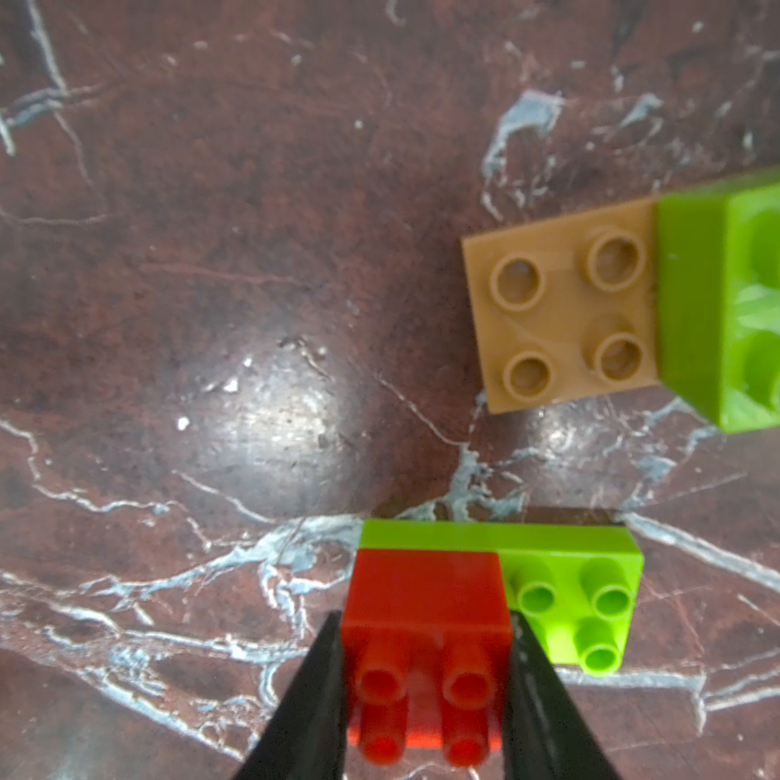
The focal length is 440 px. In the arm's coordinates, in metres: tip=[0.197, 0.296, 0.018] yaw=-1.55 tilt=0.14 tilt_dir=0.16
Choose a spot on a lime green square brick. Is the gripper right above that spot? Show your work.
Lime green square brick: at (572, 570)
Where the gripper would land: (424, 632)
Error right in the image ~ 0.033 m
Error up in the image ~ 0.010 m
Image right, in the arm's axes = (cos(yaw), sin(yaw)) = (cos(-1.55), sin(-1.55)) = (0.021, -1.000)
Image up, in the arm's axes = (-sin(yaw), cos(yaw)) = (1.000, 0.021)
Move = error right * image right + error up * image up = 0.033 * (0.021, -1.000) + 0.010 * (1.000, 0.021) = (0.011, -0.033) m
Target = tip + move = (0.197, 0.296) + (0.011, -0.033) = (0.208, 0.263) m
Length of the move = sqrt(0.011**2 + (-0.033)**2) = 0.035 m
Lined up (within 0.02 m)? 0.035 >= 0.02, so no
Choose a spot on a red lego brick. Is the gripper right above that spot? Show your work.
Red lego brick: at (426, 621)
Where the gripper would land: (424, 632)
Error right in the image ~ 0.000 m
Error up in the image ~ 0.013 m
Image right, in the arm's axes = (cos(yaw), sin(yaw)) = (cos(-1.55), sin(-1.55)) = (0.021, -1.000)
Image up, in the arm's axes = (-sin(yaw), cos(yaw)) = (1.000, 0.021)
Move = error right * image right + error up * image up = 0.000 * (0.021, -1.000) + 0.013 * (1.000, 0.021) = (0.013, 0.000) m
Target = tip + move = (0.197, 0.296) + (0.013, 0.000) = (0.210, 0.296) m
Length of the move = sqrt(0.013**2 + 0.000**2) = 0.013 m
Lined up (within 0.02 m)? 0.013 < 0.02, so yes
